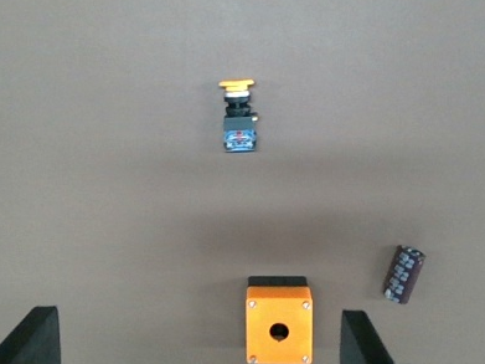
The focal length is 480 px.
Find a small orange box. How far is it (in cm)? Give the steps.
Position in the image: (278, 312)
Opposite edges: (246, 325), (311, 325)
Apparent size = 311 - 246 = 65 px
True size ≈ 7.2 cm
Depth = focal length × true size / apparent size = 480 × 7.2 / 65 = 53.2 cm
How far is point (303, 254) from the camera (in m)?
0.576
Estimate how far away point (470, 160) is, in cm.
55.1
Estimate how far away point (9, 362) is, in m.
0.118
